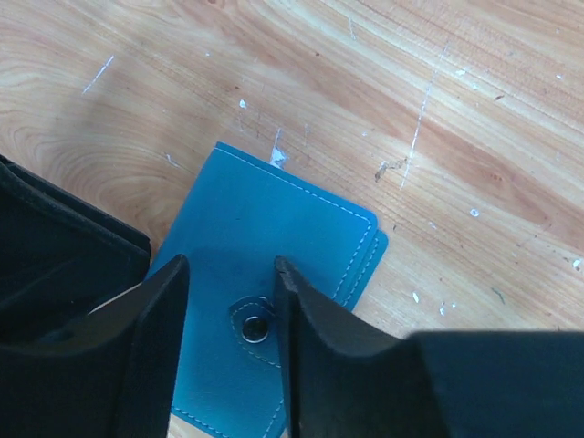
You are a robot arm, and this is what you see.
Input: how far do the fingers have to go forward to get to the card holder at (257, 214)
Output: Approximately 0.017 meters.
Input: How much left-right adjustment before the fingers are lined up with the card holder?
Output: 0.010 meters right.
